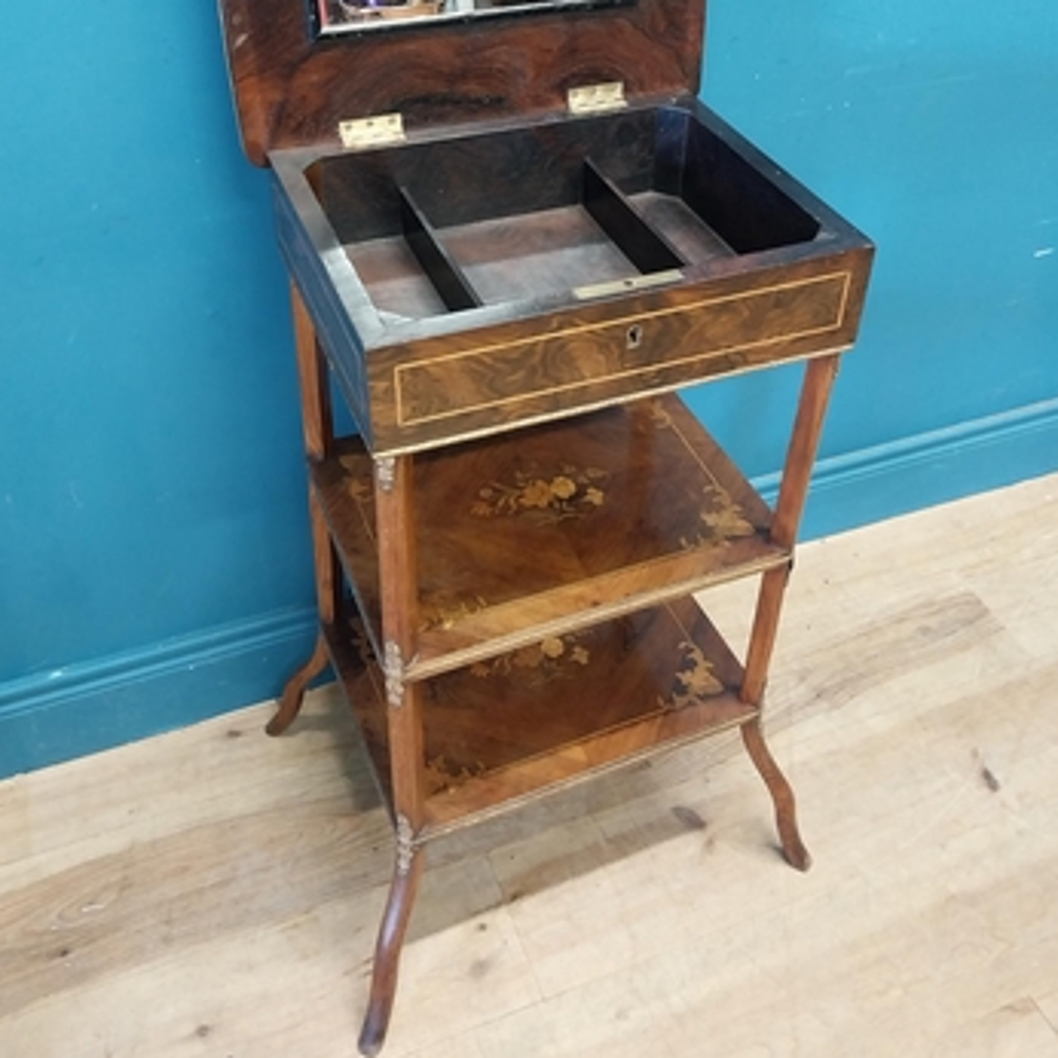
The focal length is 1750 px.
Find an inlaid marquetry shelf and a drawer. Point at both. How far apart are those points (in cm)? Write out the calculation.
Inlaid marquetry shelf: pixel (551, 530), depth ≈ 168.0 cm
Drawer: pixel (619, 353), depth ≈ 141.4 cm
Gap in the image plane ≈ 17.7 cm
Depth gap = 168.0 - 141.4 = 26.6 cm
Distance = √(gap in the image plane² + depth gap²) = √(17.7² + 26.6²) = 32.0 cm
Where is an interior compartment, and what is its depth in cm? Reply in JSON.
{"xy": [551, 209], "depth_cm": 167.6}
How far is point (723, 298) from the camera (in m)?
1.424
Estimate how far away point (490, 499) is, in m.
1.719
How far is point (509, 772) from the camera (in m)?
1.707
